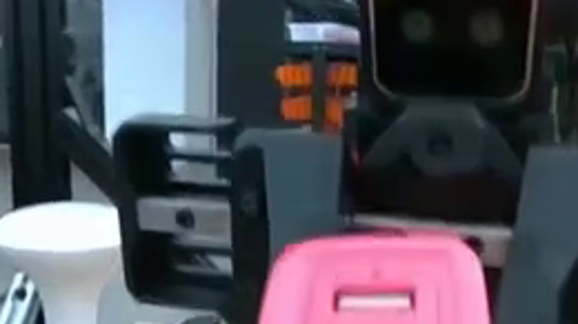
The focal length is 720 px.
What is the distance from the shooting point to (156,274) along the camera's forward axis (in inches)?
8.65

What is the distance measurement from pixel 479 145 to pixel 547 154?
0.026 meters

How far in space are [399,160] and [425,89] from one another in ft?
0.072

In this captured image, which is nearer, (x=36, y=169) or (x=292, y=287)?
(x=292, y=287)

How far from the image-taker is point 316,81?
2.577m

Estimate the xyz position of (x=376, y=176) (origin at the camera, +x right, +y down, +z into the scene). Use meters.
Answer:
(0.024, 0.004, 0.193)

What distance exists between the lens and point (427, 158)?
0.189 meters

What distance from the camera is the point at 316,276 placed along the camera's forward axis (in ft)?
0.360

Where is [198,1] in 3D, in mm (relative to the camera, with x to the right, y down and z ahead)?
(-589, -1070, 5006)

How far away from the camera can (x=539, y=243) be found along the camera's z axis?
14.6cm

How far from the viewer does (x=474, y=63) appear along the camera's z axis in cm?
19.1

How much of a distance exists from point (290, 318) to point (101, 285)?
41.0 centimetres

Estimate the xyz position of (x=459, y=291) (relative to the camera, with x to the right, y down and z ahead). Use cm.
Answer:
(2.5, 1.9, 10.3)

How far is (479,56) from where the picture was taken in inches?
7.49

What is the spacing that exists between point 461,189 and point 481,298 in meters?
0.086

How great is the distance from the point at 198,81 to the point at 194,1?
1.738 ft

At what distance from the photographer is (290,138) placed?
7.07 inches

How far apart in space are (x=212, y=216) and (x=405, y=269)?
10.0cm

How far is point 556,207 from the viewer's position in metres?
0.152
